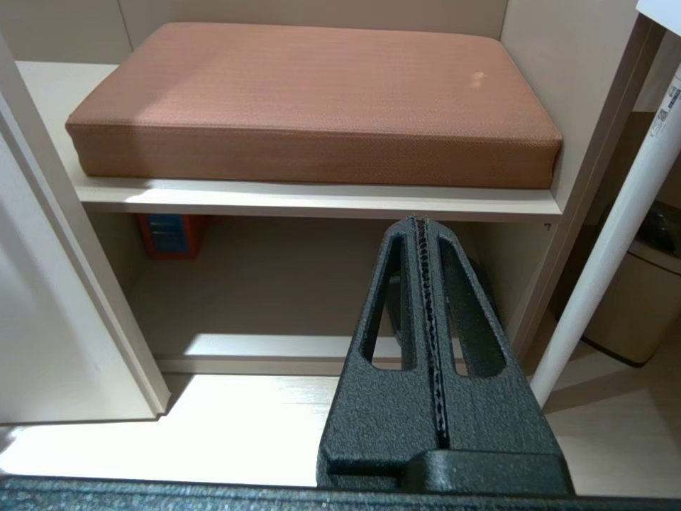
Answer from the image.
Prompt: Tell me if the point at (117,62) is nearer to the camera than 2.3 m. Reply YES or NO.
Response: YES

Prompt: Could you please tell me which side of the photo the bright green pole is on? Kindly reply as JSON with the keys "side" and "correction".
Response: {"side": "right", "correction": "The pole is white, not bright green."}

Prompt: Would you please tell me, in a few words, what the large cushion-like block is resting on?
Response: A pale cabinet shelf.

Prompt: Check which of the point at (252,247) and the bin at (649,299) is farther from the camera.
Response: The point at (252,247) lies farther out.

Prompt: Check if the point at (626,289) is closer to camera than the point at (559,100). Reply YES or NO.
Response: NO

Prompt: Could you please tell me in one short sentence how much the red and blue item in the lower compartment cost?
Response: I'm afraid I can't tell its price from the photo.

